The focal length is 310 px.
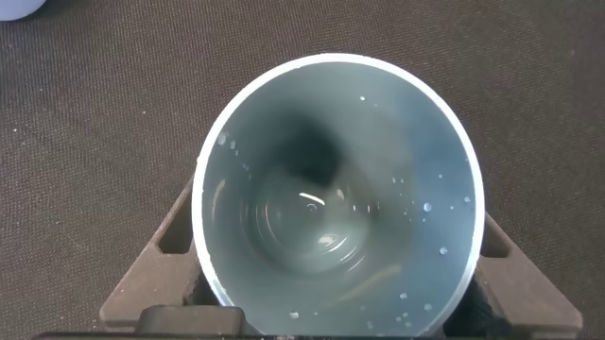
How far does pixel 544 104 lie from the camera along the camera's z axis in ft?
0.595

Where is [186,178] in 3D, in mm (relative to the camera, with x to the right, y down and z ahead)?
(-60, 2, 163)

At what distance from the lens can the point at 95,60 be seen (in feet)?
0.551

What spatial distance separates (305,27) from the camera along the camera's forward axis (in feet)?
0.583

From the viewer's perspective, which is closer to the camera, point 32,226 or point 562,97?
point 32,226

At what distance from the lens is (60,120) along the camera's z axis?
16.3 centimetres

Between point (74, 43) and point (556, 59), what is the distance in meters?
0.282

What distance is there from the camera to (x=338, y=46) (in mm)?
178

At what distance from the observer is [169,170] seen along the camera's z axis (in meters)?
0.163

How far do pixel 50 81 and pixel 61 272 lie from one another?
4.01 inches

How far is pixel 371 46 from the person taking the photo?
0.179 meters

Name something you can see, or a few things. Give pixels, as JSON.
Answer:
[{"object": "teal-green cup", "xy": [336, 85]}]

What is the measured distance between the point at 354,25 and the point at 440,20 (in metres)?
0.053

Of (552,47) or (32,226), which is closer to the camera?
(32,226)

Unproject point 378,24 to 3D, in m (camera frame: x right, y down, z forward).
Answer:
(0.046, -0.088, 0.181)

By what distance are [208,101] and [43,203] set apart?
0.327 feet

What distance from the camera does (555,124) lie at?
18.0cm
